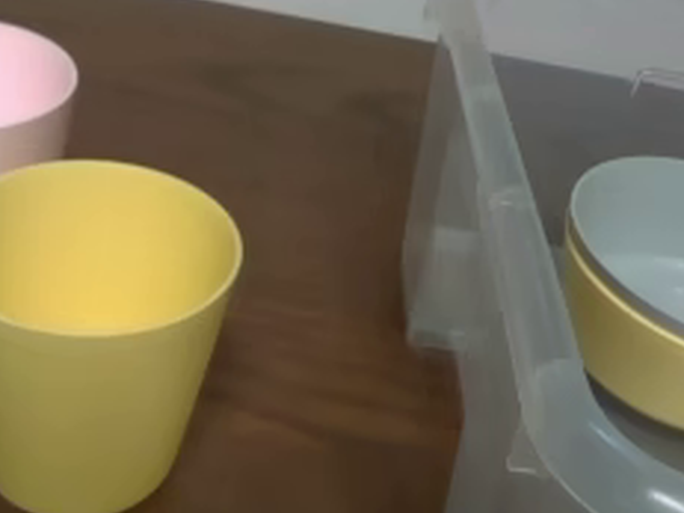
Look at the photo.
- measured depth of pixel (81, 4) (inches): 22.2
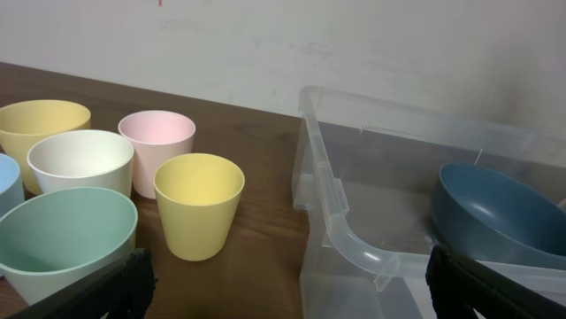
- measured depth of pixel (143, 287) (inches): 3.5
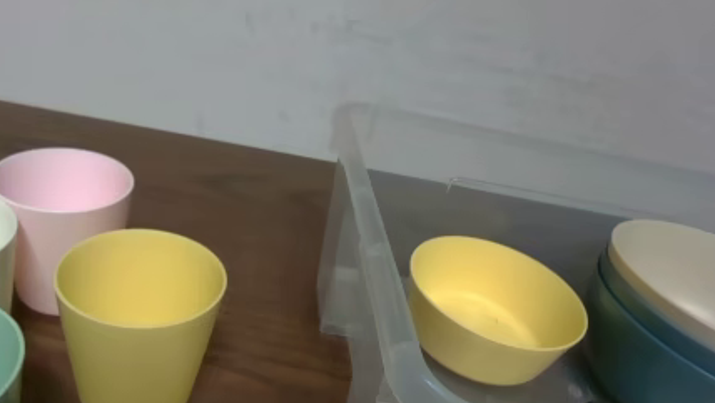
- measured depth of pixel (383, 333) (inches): 6.8
